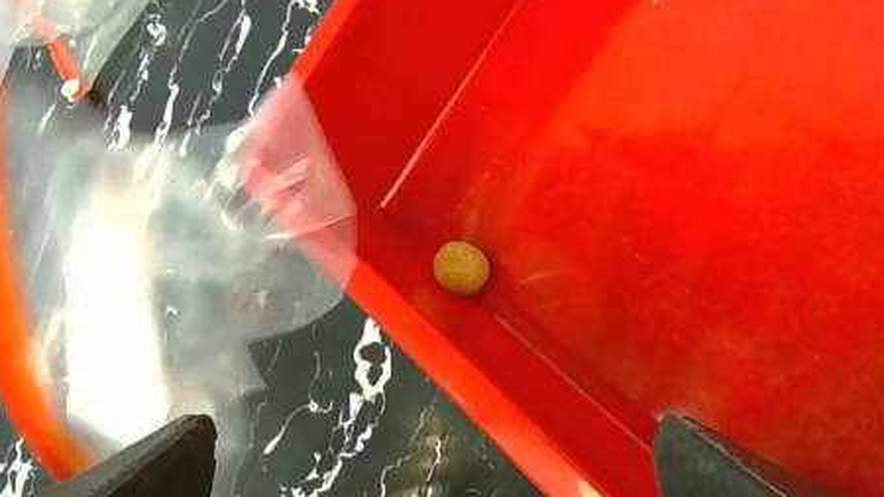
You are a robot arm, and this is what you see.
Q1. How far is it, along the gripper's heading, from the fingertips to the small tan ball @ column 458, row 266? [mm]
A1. approx. 148 mm

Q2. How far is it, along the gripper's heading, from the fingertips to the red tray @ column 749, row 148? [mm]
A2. approx. 154 mm

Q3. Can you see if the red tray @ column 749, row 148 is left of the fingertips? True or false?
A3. false

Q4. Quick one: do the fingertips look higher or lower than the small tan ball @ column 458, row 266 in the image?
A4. lower

